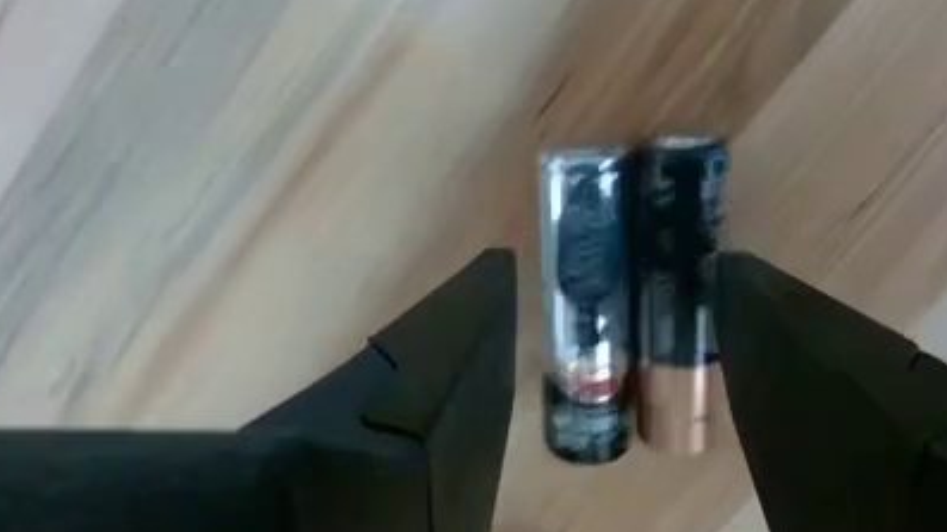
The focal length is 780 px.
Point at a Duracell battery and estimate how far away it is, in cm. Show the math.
Pixel: (681, 163)
Endpoints: (672, 451), (683, 139)
Apparent size = √((683 - 672)² + (451 - 139)²) = 312 px
Actual size ≈ 5.0 cm
Distance from the camera = focal length × actual size / apparent size = 780 × 5.0 / 312 = 12.5 cm
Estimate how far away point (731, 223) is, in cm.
12.3
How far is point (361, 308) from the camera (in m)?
0.128
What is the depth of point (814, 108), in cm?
11.9
